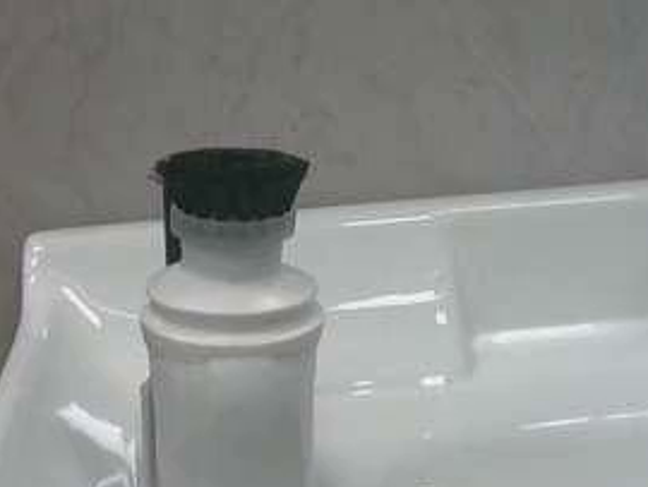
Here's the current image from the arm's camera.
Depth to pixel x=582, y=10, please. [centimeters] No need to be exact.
50
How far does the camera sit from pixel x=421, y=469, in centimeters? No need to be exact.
40
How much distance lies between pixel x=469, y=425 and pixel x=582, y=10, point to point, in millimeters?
217
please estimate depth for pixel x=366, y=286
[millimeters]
477
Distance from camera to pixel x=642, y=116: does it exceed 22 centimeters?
yes
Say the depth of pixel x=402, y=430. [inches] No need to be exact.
17
